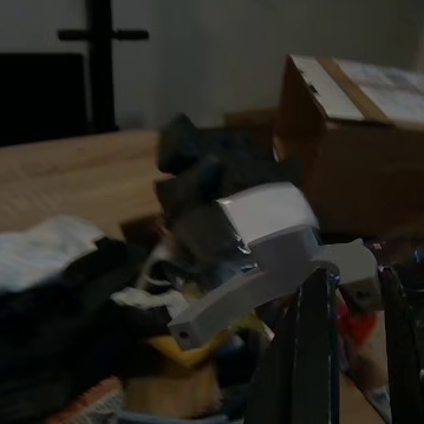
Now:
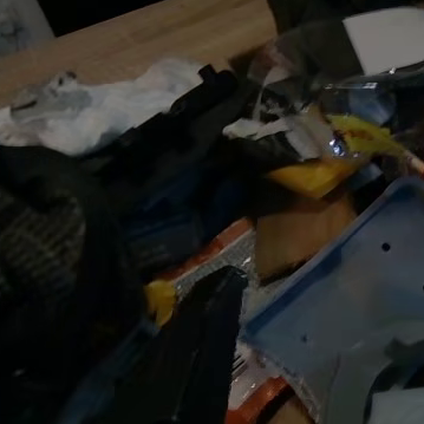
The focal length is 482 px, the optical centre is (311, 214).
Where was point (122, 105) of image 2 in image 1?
[15, 263]
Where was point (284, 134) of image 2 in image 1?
[166, 307]
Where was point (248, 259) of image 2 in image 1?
[113, 418]
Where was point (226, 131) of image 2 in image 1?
[114, 297]
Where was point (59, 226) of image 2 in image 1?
out of view
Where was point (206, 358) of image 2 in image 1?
on the gripper
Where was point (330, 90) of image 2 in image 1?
[209, 280]
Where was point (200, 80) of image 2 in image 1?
[94, 247]
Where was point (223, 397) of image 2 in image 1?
on the gripper
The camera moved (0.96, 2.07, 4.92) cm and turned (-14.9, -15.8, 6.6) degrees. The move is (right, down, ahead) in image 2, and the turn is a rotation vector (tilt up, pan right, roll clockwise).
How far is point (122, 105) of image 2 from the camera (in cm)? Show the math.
In image 1: (15, 263)
Lens distortion: small
Without the rotation = (15, 263) rotated by (14.9, 15.8, -6.6) degrees = (175, 161)
Parallax in y = 161 - 105 = 56 px
Pixels from centre = 161 - 214 = -53 px
Depth = (focal length * move down - pixels from centre * move ahead) / parallax = (482 * 2.07 - (-53) * 4.92) / 56 = (997.74 - (-260.76)) / 56 = 1258.5 / 56 = 22.5 cm
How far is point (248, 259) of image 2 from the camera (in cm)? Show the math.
In image 1: (113, 418)
Lens distortion: small
Without the rotation = (113, 418) rotated by (14.9, 15.8, -6.6) degrees = (279, 285)
Parallax in x = 279 - 248 = 31 px
Pixels from centre = 279 - 311 = -32 px
Depth = (focal length * move right - pixels from centre * move ahead) / parallax = (482 * 0.96 - (-32) * 4.92) / 31 = (462.72 - (-157.44)) / 31 = 620.16 / 31 = 20.0 cm
